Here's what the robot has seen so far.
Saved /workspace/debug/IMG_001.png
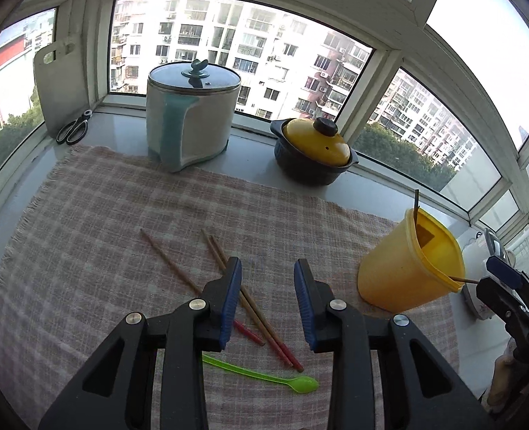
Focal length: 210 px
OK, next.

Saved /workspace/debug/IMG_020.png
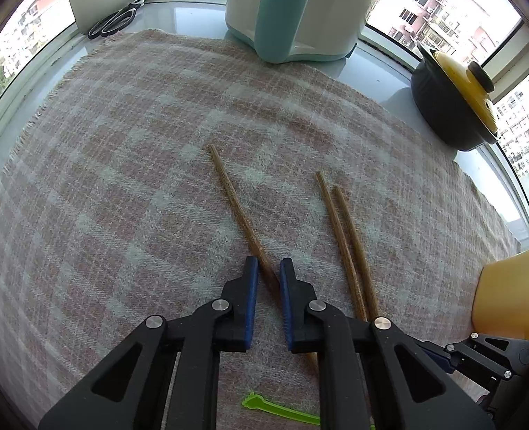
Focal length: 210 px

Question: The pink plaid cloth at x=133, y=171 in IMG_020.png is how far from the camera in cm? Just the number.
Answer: 12.8

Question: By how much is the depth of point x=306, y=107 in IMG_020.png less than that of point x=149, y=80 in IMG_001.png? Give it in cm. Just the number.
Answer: 8.5

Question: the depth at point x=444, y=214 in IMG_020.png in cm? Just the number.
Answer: 17.0

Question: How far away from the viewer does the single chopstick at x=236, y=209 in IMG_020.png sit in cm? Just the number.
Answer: 13.4

